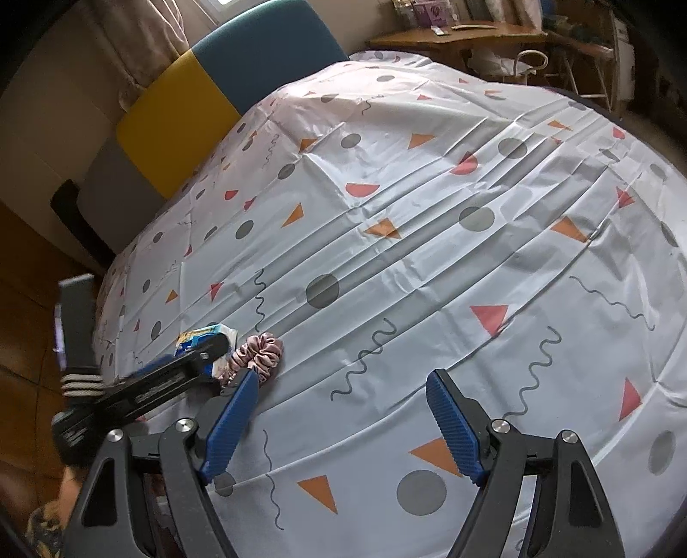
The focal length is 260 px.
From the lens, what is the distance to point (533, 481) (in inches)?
3.72

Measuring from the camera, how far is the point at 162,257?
16.90 inches

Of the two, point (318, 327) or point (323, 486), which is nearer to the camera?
point (323, 486)

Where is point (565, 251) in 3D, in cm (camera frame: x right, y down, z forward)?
(16.7, -3.6, 14.1)

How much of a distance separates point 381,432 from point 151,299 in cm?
42.7

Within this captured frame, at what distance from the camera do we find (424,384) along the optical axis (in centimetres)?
15.4

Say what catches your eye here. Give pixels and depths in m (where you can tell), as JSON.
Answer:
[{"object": "creased patterned bedsheet", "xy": [429, 265], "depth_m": 0.188}, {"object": "pack", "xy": [205, 338]}, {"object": "desk", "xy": [456, 36]}, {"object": "headboard", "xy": [223, 86]}, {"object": "scrunchie", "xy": [257, 349], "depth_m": 0.208}]

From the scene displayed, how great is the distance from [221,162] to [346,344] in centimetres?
56.8

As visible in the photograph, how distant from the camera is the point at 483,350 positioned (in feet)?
0.481

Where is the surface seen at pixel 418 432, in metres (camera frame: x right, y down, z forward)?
(0.047, 0.081, 0.142)

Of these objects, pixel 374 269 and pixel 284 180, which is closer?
pixel 374 269

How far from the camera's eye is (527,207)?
0.550 feet

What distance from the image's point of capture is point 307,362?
197 millimetres

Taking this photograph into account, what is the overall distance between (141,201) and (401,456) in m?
1.022

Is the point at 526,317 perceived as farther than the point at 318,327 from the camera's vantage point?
No

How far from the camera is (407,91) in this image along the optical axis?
10.88 inches

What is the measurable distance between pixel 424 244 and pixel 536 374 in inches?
5.00

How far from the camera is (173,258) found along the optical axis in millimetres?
401
